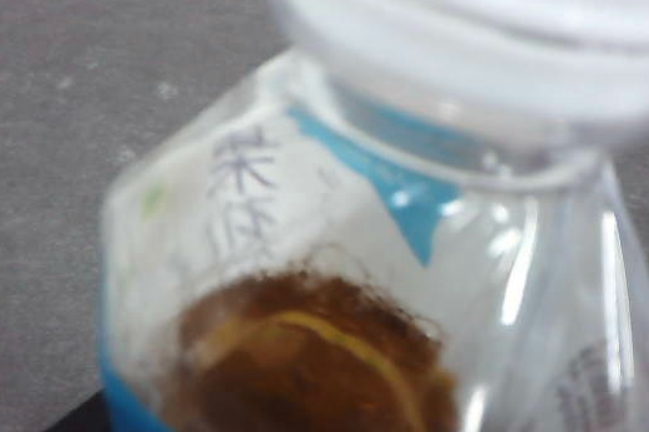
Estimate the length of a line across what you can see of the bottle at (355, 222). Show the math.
Physical span: about 30.8 cm
Endpoints: (104, 222), (630, 222)
Span in the image = 630 - 104 = 526 px
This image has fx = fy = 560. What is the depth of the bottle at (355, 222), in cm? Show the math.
Distance from the camera = focal length * physical span / span in the image = 560 * 30.8 / 526 = 32.8 cm
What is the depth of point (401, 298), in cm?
38.5
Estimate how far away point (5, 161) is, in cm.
31.8
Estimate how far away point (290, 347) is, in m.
0.242
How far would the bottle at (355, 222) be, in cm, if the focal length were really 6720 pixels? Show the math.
Distance from the camera = focal length * physical span / span in the image = 6720 * 30.8 / 526 = 393.5 cm
